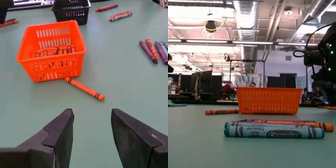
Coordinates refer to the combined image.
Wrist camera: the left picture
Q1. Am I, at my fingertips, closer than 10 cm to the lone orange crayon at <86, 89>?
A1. Nope

